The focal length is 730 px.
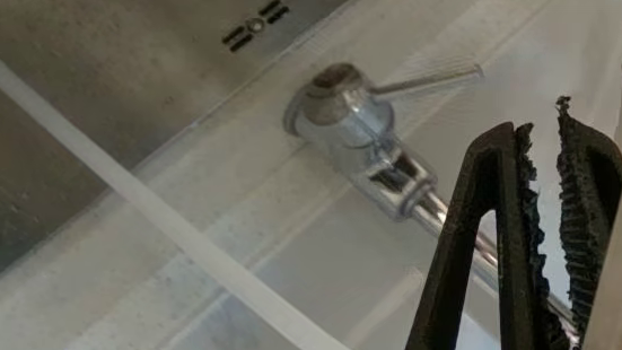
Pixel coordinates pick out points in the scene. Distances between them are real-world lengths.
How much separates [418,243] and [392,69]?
15.6cm

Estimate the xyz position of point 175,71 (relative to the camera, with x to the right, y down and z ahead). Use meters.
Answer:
(-0.089, -0.070, 0.522)

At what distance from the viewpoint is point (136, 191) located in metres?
0.48

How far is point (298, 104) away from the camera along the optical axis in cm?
55.2

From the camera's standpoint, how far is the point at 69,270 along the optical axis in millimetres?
500

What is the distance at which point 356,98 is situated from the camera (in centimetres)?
52.4

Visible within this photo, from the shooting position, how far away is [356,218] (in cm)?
60.3

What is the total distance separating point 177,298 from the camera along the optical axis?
56.5 centimetres

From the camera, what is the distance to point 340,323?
0.57 meters

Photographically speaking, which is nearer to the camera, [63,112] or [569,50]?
[63,112]

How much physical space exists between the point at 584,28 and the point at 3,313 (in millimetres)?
502

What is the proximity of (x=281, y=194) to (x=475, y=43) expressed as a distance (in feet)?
0.72

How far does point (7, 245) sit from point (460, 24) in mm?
397

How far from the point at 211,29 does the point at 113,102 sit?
8.2 cm

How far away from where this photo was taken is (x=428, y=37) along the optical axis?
2.097 ft

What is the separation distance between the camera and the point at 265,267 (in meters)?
0.60

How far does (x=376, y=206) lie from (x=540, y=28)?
0.23m

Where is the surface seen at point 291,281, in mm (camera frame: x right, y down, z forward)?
(-14, 85, 592)

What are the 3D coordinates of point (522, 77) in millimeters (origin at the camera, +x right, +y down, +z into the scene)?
(184, -87, 618)
